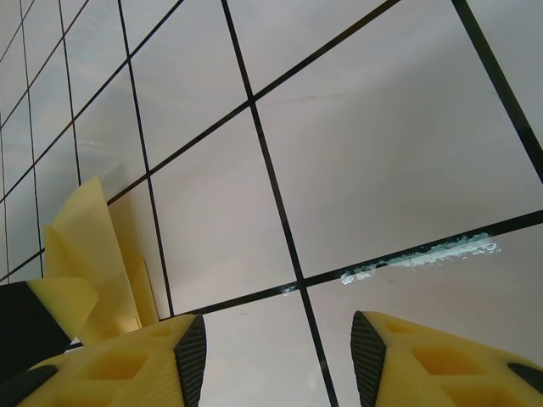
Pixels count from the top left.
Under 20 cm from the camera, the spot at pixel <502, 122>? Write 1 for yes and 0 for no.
1
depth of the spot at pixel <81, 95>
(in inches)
12.1 in
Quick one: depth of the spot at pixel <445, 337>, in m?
0.072 m
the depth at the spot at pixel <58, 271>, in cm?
24.6 cm
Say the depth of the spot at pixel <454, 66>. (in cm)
12.3 cm
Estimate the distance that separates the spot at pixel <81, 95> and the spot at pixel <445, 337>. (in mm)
344 mm
